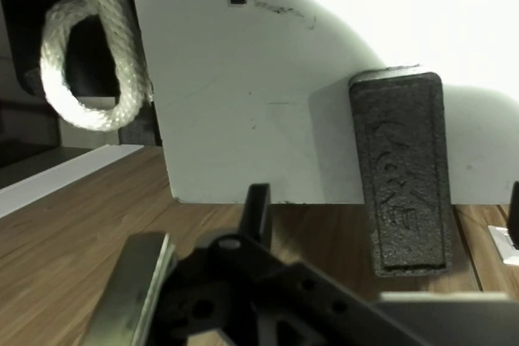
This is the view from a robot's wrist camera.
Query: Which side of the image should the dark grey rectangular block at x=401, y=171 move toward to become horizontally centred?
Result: Left
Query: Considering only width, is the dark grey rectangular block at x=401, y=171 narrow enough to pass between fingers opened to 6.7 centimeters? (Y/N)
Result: Y
